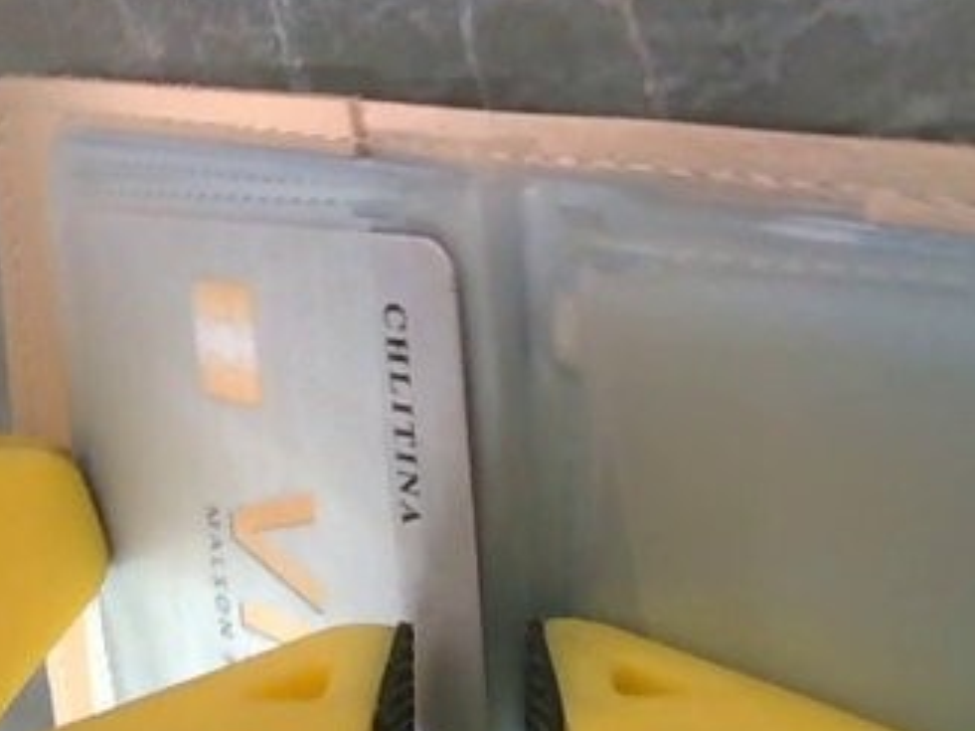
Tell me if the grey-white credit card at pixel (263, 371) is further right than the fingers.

no

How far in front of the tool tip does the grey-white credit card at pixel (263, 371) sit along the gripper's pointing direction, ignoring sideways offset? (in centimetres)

about 2.2 centimetres

